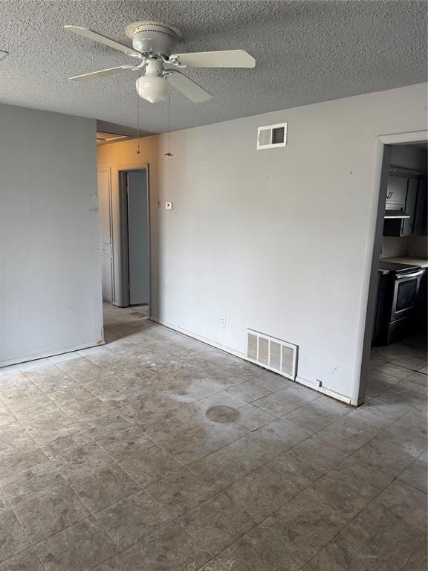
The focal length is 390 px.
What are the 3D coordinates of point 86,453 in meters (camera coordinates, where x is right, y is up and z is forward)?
(-0.82, -1.08, 2.52)

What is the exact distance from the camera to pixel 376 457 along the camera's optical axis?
2.55m

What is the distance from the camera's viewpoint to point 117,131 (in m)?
4.75

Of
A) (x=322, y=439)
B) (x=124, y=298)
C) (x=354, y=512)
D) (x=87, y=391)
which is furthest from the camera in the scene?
(x=124, y=298)

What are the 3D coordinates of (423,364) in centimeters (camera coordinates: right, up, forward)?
(218, -82, 406)

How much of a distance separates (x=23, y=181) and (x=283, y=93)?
8.17 feet

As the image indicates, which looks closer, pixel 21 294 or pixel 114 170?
pixel 21 294

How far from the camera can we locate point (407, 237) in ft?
18.0

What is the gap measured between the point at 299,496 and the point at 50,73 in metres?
3.03

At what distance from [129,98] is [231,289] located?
207 cm

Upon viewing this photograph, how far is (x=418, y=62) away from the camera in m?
2.21

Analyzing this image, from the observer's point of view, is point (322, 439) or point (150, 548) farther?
point (322, 439)

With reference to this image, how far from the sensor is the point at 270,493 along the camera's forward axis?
7.26ft

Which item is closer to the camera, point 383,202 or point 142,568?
point 142,568

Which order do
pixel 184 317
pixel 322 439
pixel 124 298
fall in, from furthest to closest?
1. pixel 124 298
2. pixel 184 317
3. pixel 322 439

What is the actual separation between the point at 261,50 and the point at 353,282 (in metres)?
1.81

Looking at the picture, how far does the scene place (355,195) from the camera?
9.88ft

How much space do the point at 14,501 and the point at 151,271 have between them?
140 inches

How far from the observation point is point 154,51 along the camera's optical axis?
1904 mm

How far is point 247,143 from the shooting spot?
12.6 feet

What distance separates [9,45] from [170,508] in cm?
263

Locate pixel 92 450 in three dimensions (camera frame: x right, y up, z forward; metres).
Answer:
(-0.79, -1.08, 2.55)

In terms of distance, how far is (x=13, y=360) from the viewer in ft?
12.7
